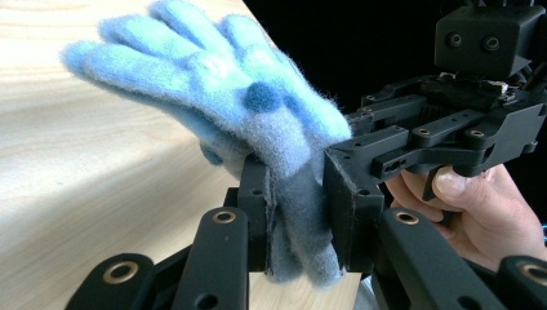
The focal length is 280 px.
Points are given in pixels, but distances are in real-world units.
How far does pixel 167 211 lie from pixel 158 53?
0.135 metres

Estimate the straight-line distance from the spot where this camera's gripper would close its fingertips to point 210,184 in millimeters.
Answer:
137

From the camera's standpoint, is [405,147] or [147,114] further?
[147,114]

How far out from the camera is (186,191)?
21.4 cm

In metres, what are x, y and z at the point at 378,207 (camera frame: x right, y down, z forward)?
(0.026, 0.013, 0.069)

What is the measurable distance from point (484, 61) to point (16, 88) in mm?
273

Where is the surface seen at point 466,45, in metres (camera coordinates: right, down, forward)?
(0.110, -0.062, 0.158)

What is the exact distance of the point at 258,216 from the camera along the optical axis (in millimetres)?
72

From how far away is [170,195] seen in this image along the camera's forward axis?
203 millimetres

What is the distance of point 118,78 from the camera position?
0.082 meters

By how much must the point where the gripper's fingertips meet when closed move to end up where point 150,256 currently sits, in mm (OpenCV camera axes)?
(-86, 55, 60)

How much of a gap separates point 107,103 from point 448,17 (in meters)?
0.231

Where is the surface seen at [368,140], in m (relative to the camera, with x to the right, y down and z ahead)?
(0.036, -0.006, 0.107)

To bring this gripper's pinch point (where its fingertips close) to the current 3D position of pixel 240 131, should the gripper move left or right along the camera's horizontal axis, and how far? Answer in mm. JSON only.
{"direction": "left", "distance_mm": 20}

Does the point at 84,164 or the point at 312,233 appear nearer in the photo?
the point at 312,233

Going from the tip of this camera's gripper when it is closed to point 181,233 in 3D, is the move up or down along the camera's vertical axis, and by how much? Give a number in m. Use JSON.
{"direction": "down", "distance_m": 0.047}

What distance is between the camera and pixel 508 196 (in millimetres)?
169

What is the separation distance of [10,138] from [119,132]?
0.190 ft

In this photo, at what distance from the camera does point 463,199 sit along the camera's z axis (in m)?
0.150

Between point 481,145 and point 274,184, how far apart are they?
96 mm

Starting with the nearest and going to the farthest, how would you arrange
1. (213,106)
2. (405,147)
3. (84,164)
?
1. (213,106)
2. (405,147)
3. (84,164)

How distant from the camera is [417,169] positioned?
0.136 meters

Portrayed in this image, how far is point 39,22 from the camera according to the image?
0.198m

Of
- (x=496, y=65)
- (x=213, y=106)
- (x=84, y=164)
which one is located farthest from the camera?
(x=84, y=164)

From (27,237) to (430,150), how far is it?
19.7cm

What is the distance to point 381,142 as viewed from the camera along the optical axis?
0.354ft

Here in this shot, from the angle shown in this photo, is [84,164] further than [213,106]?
Yes
